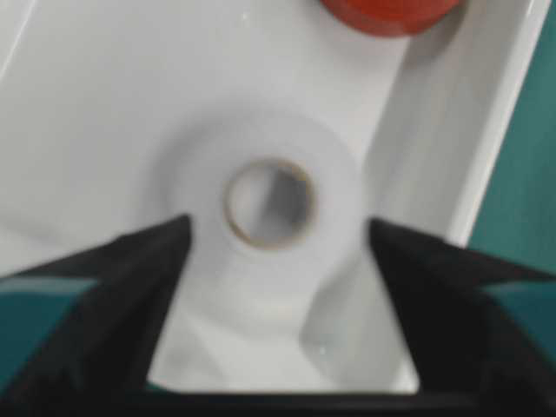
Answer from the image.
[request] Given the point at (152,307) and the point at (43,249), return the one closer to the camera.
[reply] the point at (152,307)
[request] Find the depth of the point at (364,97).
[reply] 9.7in
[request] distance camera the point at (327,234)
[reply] 9.4in
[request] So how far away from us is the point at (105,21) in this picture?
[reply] 9.4in
